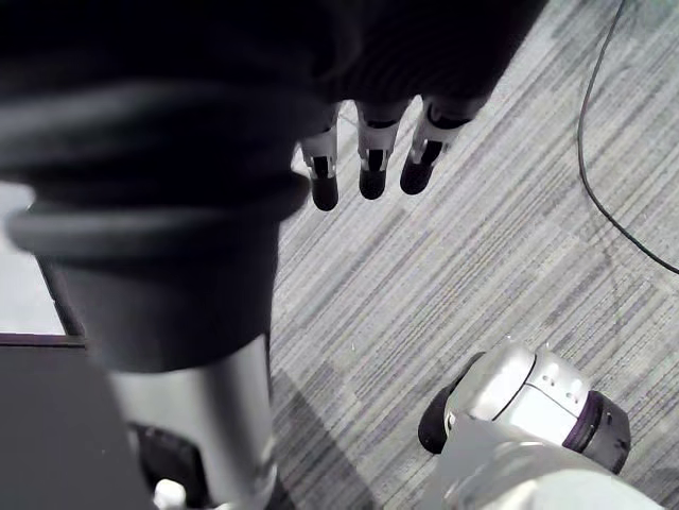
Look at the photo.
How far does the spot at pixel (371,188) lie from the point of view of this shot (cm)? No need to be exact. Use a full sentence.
The spot at pixel (371,188) is at a depth of 17 cm.
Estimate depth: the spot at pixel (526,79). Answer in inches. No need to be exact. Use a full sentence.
The spot at pixel (526,79) lies at roughly 23 in from the camera.
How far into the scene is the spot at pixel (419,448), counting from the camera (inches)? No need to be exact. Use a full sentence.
Measured from the camera, the spot at pixel (419,448) is 22 in away.
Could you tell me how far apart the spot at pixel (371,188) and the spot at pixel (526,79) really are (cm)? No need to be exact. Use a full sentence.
A string stretched from the spot at pixel (371,188) to the spot at pixel (526,79) would measure 63 cm.
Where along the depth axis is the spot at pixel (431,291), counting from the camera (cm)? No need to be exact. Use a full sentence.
Measured from the camera, the spot at pixel (431,291) is 60 cm away.
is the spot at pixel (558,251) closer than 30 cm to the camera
No.
